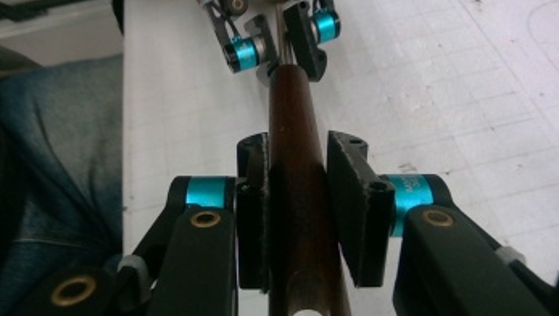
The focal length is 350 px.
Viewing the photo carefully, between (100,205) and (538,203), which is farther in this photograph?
(100,205)

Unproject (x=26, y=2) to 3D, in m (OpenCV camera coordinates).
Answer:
(-1.034, -0.636, 1.356)

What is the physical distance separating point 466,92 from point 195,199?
199 millimetres

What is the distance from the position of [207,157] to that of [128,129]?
6.1 cm

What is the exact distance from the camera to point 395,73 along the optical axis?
0.754 ft

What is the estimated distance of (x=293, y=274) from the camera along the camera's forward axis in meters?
0.08

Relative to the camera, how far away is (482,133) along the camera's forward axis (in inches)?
8.08

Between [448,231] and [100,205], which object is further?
[100,205]

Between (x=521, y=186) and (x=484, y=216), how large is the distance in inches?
1.09

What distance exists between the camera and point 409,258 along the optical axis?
70 millimetres

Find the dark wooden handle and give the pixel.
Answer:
(300,174)

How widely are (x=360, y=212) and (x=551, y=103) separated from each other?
0.20 metres

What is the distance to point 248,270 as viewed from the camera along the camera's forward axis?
8.0 cm

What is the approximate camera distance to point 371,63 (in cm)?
23.5

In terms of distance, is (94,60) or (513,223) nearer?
(513,223)

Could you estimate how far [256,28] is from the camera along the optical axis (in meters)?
0.17

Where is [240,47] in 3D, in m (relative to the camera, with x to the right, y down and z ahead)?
(-0.020, -0.055, 0.174)

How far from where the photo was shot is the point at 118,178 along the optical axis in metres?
0.31
